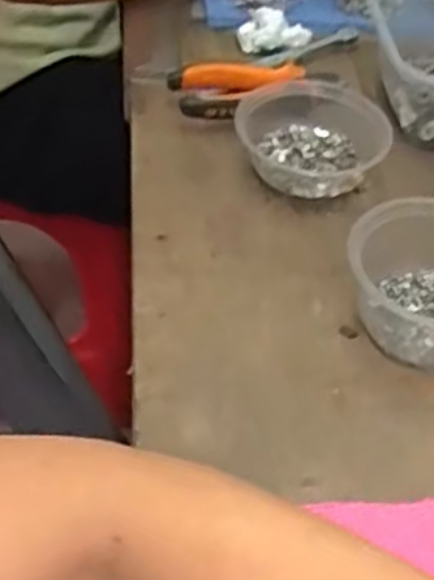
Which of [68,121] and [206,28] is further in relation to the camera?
[68,121]

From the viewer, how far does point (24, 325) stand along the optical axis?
84.1cm

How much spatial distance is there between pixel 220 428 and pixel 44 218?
2.053 ft

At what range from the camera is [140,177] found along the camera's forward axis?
62.9 centimetres

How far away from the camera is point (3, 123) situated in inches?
36.11

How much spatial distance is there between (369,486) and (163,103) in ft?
1.172

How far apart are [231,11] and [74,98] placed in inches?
9.11

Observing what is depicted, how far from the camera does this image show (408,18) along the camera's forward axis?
791mm

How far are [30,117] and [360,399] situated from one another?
57.2 centimetres

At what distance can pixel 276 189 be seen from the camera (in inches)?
24.24

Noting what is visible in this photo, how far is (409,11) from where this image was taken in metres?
0.786

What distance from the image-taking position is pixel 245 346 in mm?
524

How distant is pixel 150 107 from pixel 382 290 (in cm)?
25.6

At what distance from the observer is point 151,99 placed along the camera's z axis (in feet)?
2.241

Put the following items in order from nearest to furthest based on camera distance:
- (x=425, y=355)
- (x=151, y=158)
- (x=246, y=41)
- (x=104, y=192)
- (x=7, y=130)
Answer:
(x=425, y=355) → (x=151, y=158) → (x=246, y=41) → (x=7, y=130) → (x=104, y=192)

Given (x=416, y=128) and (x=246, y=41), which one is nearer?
(x=416, y=128)

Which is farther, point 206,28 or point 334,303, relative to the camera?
point 206,28

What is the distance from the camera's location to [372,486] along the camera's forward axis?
18.07 inches

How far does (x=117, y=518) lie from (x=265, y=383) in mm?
217

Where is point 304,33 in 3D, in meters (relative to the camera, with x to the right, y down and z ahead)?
(0.079, -0.226, 0.750)

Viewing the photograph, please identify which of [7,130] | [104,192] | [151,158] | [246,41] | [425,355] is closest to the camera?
[425,355]

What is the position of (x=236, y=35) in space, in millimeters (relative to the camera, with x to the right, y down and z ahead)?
(19, -221, 750)

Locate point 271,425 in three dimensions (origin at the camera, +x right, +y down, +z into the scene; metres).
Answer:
(0.032, 0.079, 0.479)
